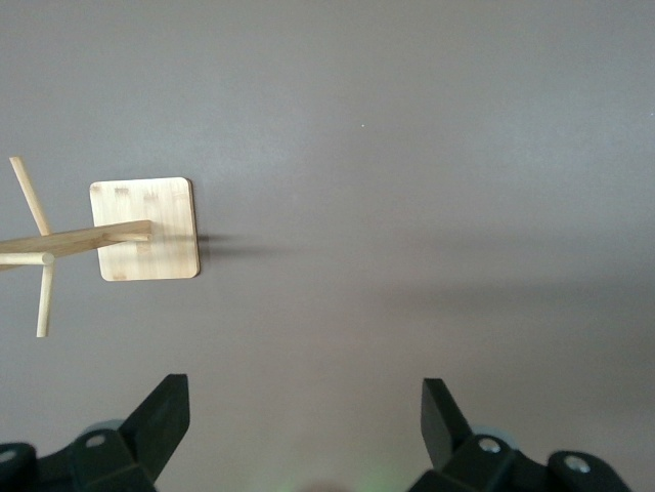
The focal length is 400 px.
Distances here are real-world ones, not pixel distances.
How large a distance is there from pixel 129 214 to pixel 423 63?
20.04 inches

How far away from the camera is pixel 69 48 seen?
23.60 inches

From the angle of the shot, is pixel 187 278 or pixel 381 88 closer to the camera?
pixel 381 88

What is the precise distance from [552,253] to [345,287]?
1.088ft

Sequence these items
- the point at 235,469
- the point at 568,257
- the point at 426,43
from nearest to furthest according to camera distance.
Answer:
the point at 426,43 → the point at 568,257 → the point at 235,469

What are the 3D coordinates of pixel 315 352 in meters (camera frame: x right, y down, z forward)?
(-0.025, 0.168, 0.659)

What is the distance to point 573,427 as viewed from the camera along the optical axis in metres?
0.664

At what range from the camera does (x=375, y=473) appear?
0.688 meters

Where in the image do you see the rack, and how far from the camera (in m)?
(144, 228), 0.606 m

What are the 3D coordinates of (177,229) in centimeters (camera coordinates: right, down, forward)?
(-24.2, -3.4, 62.7)

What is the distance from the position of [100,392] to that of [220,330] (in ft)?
0.798

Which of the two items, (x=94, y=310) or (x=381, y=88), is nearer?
(x=381, y=88)

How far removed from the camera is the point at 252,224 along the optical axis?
63.1 cm

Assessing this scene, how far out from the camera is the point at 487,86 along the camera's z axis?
59.0 cm

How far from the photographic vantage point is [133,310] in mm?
657

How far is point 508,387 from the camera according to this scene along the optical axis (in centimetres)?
65.8

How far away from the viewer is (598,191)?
608mm

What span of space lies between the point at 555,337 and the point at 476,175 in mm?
296
